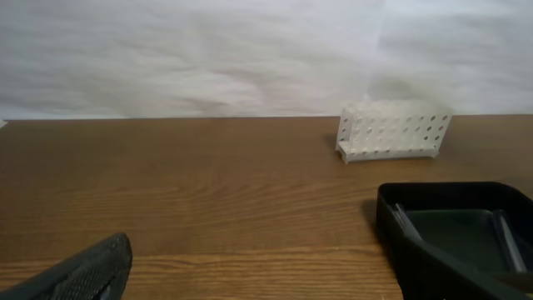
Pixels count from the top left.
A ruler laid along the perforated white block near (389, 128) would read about 18 cm.
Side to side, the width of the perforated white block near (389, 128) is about 10 cm.
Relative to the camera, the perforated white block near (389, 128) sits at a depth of 45 cm.
